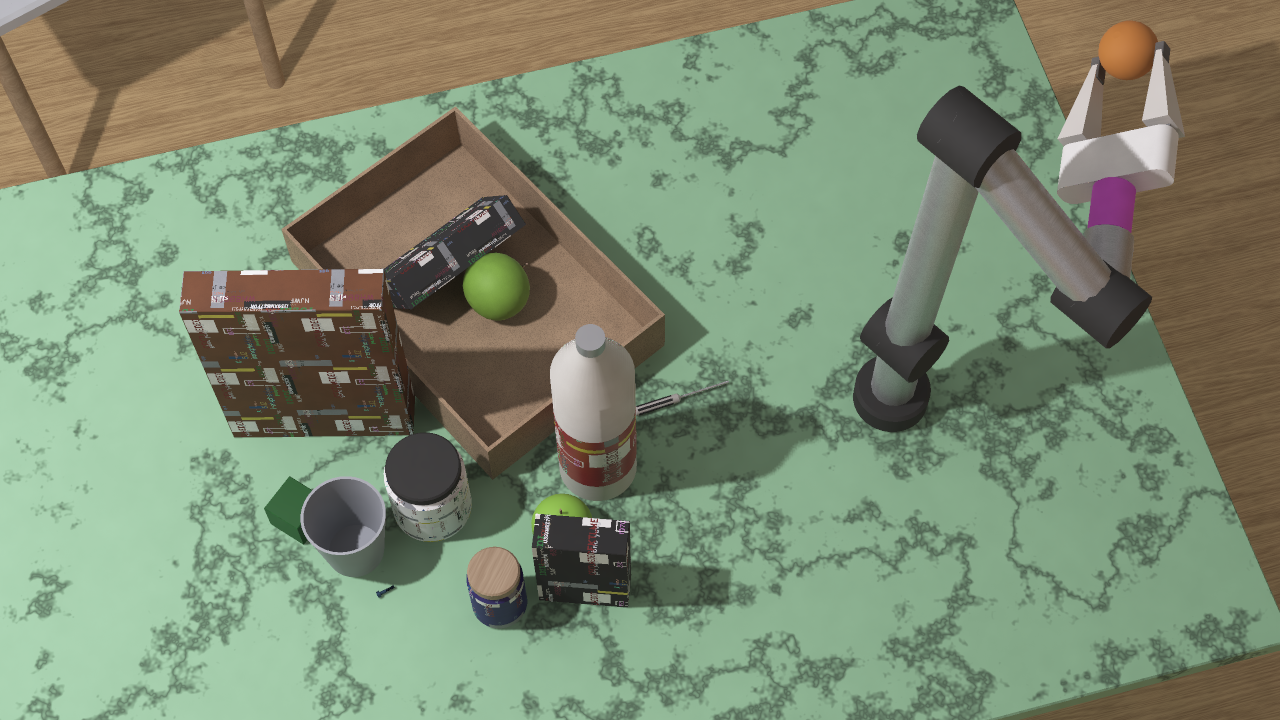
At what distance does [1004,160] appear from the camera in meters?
1.857

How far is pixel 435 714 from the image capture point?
7.051 feet

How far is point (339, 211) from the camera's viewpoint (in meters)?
2.393

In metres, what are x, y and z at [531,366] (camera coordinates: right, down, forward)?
(-0.126, 0.008, 2.336)

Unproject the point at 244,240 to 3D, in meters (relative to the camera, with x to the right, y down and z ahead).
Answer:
(-0.476, -0.144, 2.420)

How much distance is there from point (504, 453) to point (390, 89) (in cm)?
118.2

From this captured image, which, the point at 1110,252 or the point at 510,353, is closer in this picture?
the point at 1110,252

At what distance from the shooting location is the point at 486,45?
10.830ft

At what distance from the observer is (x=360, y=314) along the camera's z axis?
204.1 centimetres

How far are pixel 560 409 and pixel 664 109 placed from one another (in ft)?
1.850

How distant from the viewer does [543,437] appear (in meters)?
2.291

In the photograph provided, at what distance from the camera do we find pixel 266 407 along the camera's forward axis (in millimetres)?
2230

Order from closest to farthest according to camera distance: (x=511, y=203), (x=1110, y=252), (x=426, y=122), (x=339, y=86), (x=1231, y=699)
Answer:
(x=1110, y=252), (x=511, y=203), (x=426, y=122), (x=1231, y=699), (x=339, y=86)

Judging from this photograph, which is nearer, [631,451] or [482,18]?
[631,451]

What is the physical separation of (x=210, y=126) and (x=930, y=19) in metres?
1.255

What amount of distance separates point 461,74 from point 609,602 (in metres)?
1.330

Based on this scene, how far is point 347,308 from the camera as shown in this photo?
6.670 ft
